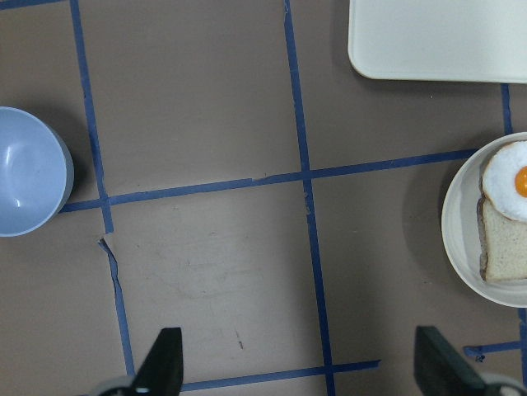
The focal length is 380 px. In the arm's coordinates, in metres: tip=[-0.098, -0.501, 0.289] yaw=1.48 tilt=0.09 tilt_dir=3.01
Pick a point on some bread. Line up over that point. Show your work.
Bread: pixel (502, 234)
Where the gripper would land: (277, 241)
Error right in the image ~ 0.255 m
Error up in the image ~ 0.004 m
Image right, in the arm's axes = (cos(yaw), sin(yaw)) = (cos(1.48), sin(1.48)) = (0.091, 0.996)
Image up, in the arm's axes = (-sin(yaw), cos(yaw)) = (-0.996, 0.091)
Move = error right * image right + error up * image up = 0.255 * (0.091, 0.996) + 0.004 * (-0.996, 0.091) = (0.019, 0.254) m
Target = tip + move = (-0.098, -0.501) + (0.019, 0.254) = (-0.079, -0.247) m
Length of the move = sqrt(0.019**2 + 0.254**2) = 0.255 m
Already lined up (within 0.02 m)? 0.255 >= 0.02, so no
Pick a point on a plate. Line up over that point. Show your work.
Plate: pixel (459, 230)
Where the gripper would land: (277, 241)
Error right in the image ~ 0.212 m
Error up in the image ~ 0.008 m
Image right, in the arm's axes = (cos(yaw), sin(yaw)) = (cos(1.48), sin(1.48)) = (0.091, 0.996)
Image up, in the arm's axes = (-sin(yaw), cos(yaw)) = (-0.996, 0.091)
Move = error right * image right + error up * image up = 0.212 * (0.091, 0.996) + 0.008 * (-0.996, 0.091) = (0.011, 0.212) m
Target = tip + move = (-0.098, -0.501) + (0.011, 0.212) = (-0.087, -0.289) m
Length of the move = sqrt(0.011**2 + 0.212**2) = 0.212 m
Already lined up (within 0.02 m)? 0.212 >= 0.02, so no
